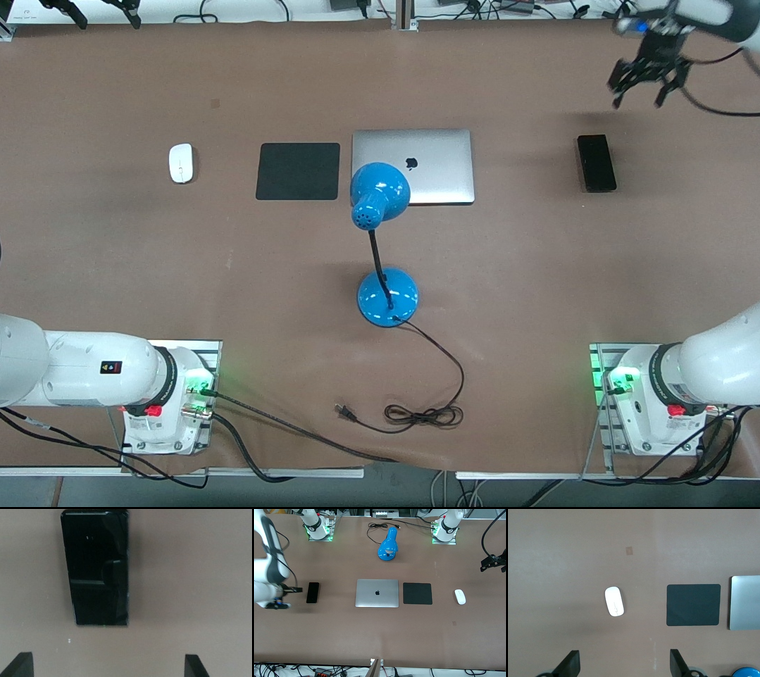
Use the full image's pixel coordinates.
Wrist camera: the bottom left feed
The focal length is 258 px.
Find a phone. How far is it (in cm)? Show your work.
Position in the image: (95, 567)
Edge pixels: (67, 567), (128, 567)
Size in the image = 128 - 67 = 61 px
Real size ≈ 7.1 cm
Distance from the camera = focal length · real size / size in the image = 258 · 7.1 / 61 = 30.0 cm
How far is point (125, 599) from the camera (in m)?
0.324
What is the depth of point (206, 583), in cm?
32.6
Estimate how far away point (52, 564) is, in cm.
30.9
